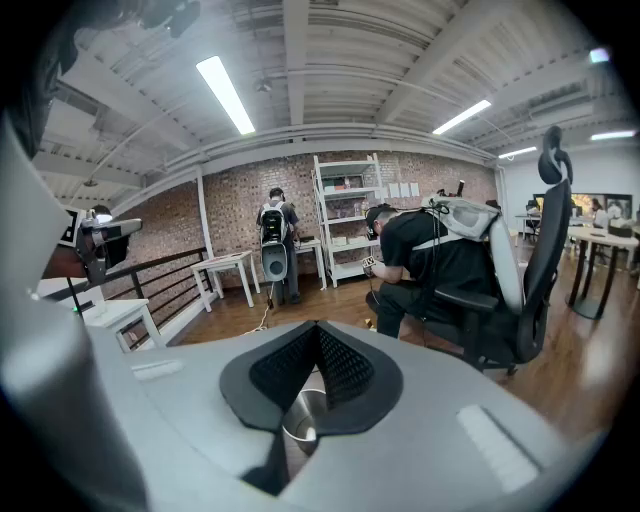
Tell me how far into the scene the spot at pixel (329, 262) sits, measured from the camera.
8.0 feet
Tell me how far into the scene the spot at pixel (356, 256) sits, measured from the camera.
8.5 feet
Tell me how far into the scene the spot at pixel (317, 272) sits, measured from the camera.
8.5 feet
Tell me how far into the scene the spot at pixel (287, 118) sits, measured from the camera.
6.1 feet
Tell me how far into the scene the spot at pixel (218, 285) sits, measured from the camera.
7.3 feet
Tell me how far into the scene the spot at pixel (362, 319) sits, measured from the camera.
4.2 feet
